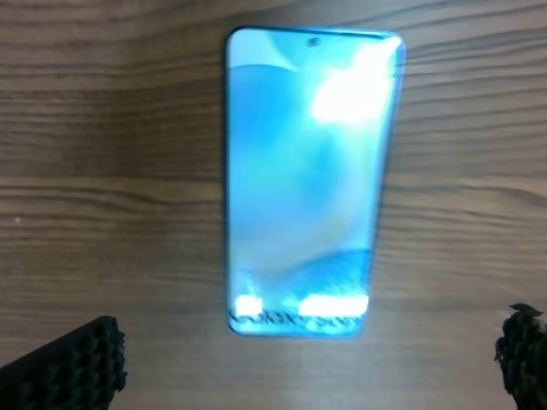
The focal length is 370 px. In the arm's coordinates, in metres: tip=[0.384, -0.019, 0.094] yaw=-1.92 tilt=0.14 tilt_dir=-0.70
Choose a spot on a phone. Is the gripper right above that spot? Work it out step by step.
Phone: at (315, 78)
Spot straight below the gripper: (291, 214)
Offset right in the image ~ 0.011 m
Offset up in the image ~ 0.064 m
Image right, in the arm's axes = (cos(yaw), sin(yaw)) = (cos(-1.92), sin(-1.92)) = (-0.342, -0.940)
Image up, in the arm's axes = (-sin(yaw), cos(yaw)) = (0.940, -0.342)
Move = offset right * image right + offset up * image up = 0.011 * (-0.342, -0.940) + 0.064 * (0.940, -0.342) = (0.056, -0.032) m
New position = tip + move = (0.384, -0.019) + (0.056, -0.032) = (0.440, -0.051) m
Distance to move = sqrt(0.056**2 + (-0.032)**2) = 0.064 m
Lined up (within 0.02 m)? 0.064 >= 0.02, so no
